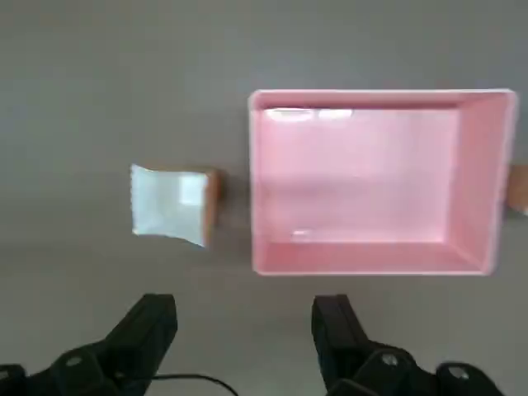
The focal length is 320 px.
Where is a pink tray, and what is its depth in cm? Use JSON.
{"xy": [483, 186], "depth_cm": 43.5}
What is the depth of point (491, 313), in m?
0.549
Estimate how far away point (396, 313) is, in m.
0.552
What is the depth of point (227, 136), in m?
0.496
